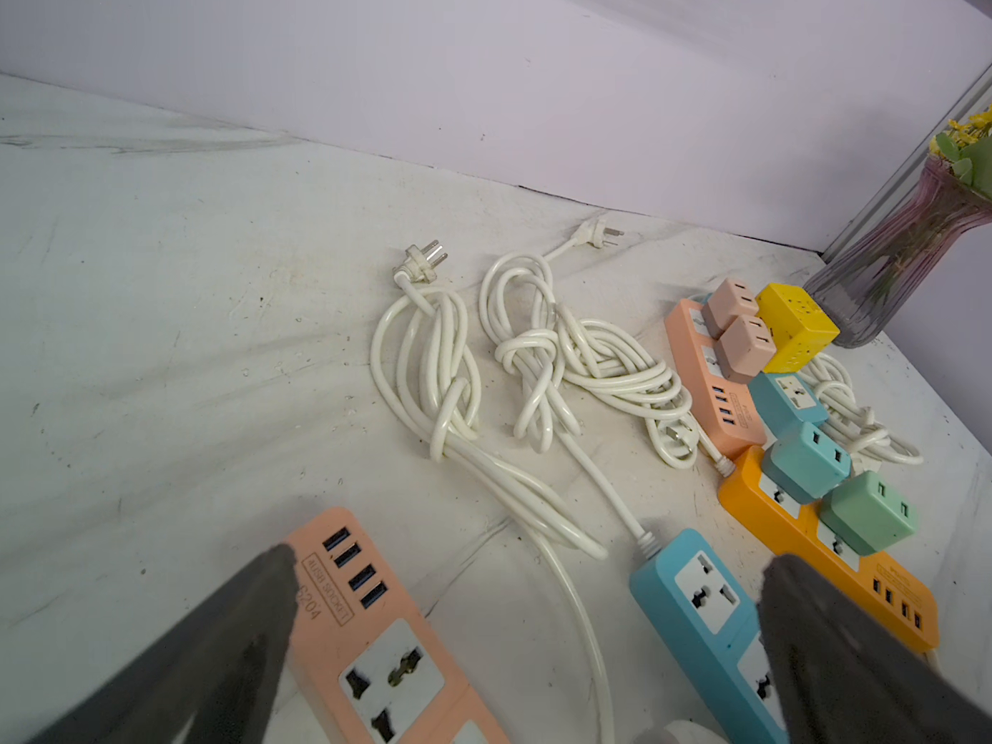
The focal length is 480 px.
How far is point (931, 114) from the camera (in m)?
0.680
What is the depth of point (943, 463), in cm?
54.2
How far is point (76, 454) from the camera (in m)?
0.248
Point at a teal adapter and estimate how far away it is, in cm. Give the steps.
Position in the image: (806, 462)
Endpoints: (784, 489), (829, 437)
Apparent span = √((829 - 784)² + (489 - 437)²) = 69 px
Real span ≈ 5.1 cm
Depth = focal length · real span / apparent span = 480 · 5.1 / 69 = 35.5 cm
